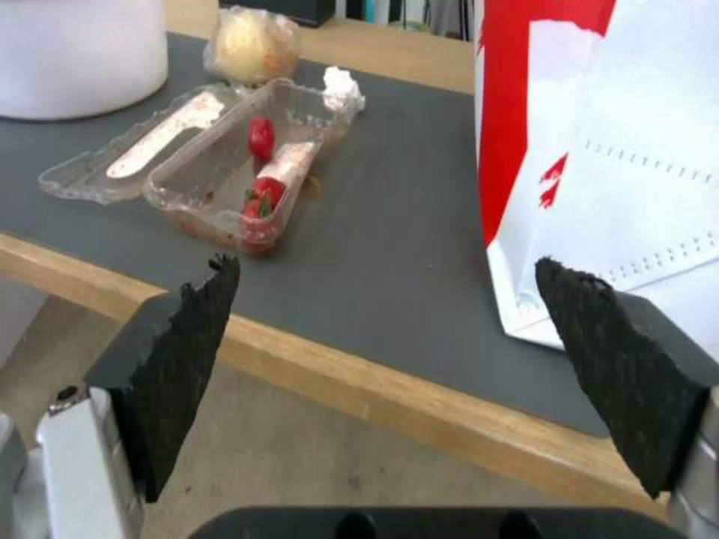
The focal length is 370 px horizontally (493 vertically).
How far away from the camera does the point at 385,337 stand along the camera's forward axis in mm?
226

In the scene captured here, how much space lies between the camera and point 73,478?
0.064 meters

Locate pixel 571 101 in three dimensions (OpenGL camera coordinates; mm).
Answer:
(102, 62, -176)

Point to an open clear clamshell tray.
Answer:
(225, 165)

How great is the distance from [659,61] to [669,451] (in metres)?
0.137

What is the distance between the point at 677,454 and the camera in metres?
0.076

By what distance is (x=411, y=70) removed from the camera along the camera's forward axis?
0.541 meters

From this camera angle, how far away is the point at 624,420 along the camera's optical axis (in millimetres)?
89

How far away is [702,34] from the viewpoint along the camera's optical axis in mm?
145

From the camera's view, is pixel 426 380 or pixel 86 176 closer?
pixel 426 380

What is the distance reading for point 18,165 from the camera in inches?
11.90

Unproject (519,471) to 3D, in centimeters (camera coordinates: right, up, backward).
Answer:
(8.4, -8.0, -19.3)

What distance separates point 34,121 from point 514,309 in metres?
0.453

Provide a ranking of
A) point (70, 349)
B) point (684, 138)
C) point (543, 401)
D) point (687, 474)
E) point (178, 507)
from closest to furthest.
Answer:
point (687, 474) < point (684, 138) < point (543, 401) < point (178, 507) < point (70, 349)

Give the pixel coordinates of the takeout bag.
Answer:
(599, 150)

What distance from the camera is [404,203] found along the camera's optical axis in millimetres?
317

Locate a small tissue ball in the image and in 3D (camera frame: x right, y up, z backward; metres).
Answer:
[342,86], at (-0.022, 0.157, -0.413)

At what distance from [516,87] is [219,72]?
1.224 ft

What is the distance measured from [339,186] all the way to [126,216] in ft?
0.552

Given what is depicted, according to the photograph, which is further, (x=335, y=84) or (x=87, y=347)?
(x=87, y=347)

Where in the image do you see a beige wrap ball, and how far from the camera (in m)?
[251, 47], 0.425 m
